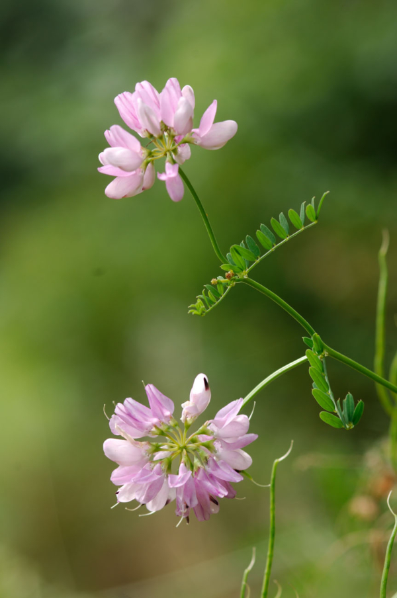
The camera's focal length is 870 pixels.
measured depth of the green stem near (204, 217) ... 146 millimetres
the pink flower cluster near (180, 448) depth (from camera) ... 151 millimetres
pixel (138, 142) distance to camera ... 151 millimetres
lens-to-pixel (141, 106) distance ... 147 millimetres
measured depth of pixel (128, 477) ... 150 millimetres
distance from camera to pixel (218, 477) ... 146 millimetres
